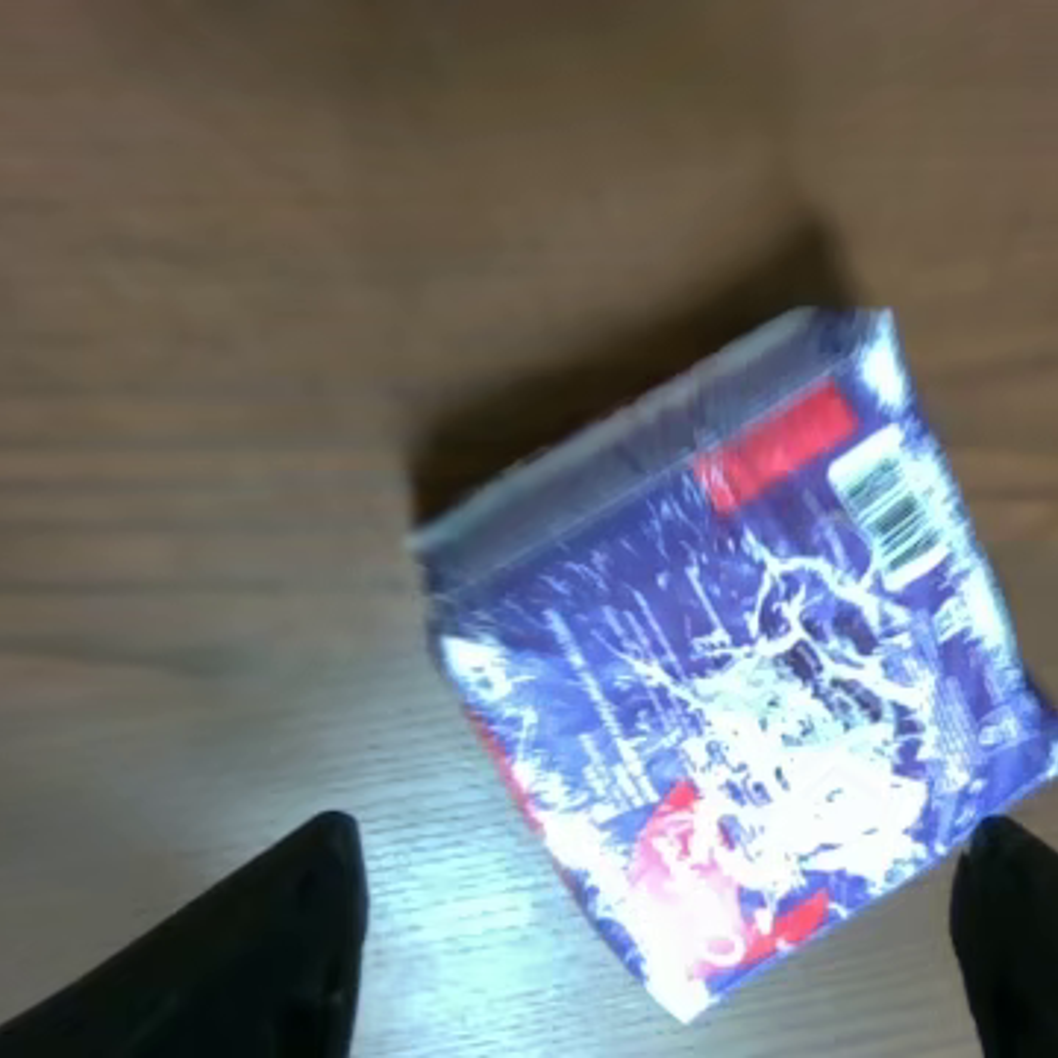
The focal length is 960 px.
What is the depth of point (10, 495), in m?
0.219
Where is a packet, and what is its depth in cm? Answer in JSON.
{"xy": [721, 630], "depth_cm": 20.1}
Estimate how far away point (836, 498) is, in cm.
20.2
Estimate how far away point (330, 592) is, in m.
0.240
